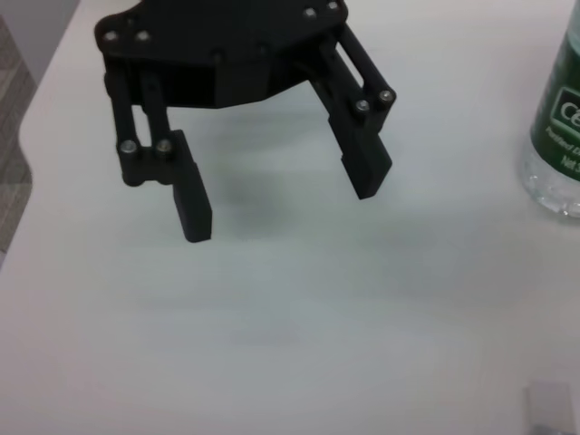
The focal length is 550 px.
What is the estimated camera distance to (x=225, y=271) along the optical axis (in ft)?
0.826

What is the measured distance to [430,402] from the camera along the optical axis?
8.26 inches

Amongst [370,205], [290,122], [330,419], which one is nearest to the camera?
[330,419]

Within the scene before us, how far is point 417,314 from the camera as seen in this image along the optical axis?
0.234m

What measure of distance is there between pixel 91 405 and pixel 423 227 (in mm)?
163

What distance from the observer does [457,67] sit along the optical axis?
0.341m

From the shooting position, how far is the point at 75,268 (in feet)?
0.842

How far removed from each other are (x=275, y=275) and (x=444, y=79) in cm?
17.1

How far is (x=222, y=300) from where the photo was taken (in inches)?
9.54

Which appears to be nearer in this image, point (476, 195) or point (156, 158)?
point (156, 158)

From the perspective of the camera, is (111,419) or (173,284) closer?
(111,419)

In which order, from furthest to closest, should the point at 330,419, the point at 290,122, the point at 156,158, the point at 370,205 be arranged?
1. the point at 290,122
2. the point at 370,205
3. the point at 330,419
4. the point at 156,158

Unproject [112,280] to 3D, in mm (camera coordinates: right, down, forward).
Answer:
(-84, 28, 252)

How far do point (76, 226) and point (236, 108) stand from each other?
114 mm

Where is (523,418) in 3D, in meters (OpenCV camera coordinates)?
(0.084, 0.074, 0.205)

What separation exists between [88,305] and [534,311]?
192 millimetres

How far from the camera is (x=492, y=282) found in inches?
9.53

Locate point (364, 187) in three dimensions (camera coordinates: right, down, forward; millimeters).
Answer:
(25, -12, 200)

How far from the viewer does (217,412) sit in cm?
21.1

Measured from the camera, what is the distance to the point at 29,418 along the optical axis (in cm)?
21.3

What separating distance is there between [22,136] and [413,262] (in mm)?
232

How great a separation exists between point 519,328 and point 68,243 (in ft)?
0.683
